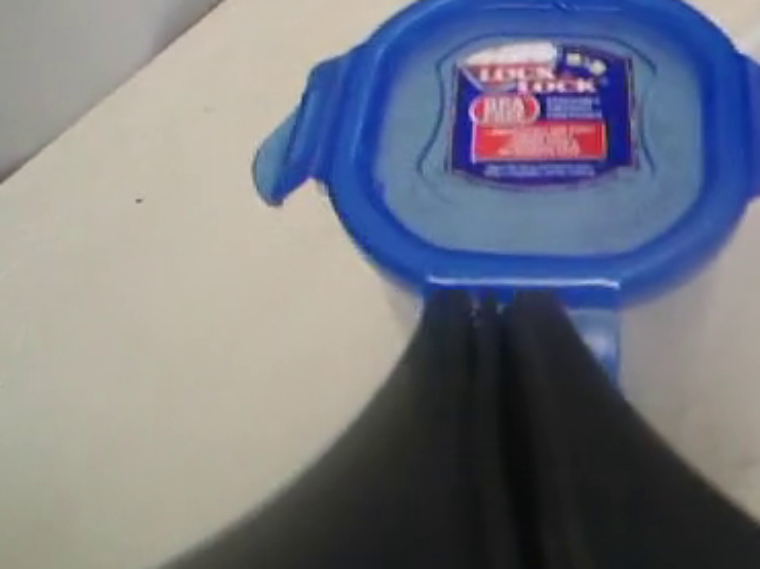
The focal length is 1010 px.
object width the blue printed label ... 0.034 metres
